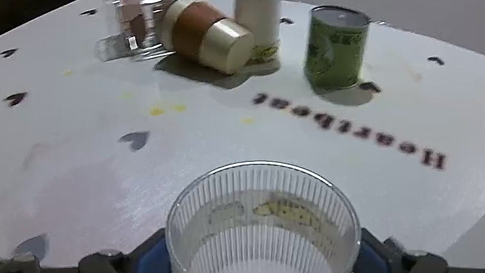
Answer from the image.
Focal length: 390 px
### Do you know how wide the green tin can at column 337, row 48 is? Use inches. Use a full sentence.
The physical width of the green tin can at column 337, row 48 comes out to 2.6 inches.

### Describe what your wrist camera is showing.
A ribbed clear container is close to the camera above a white surface with dark heart shapes and upside-down lettering, and farther back are a green can, a brown and cream cylinder on its side and other items.

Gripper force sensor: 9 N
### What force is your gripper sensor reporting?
9 N

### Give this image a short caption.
Containers on a heart-decorated white table

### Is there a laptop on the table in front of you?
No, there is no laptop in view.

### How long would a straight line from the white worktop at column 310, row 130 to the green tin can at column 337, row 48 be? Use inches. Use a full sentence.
The segment joining the white worktop at column 310, row 130 and the green tin can at column 337, row 48 has a length of 4.1 inches.

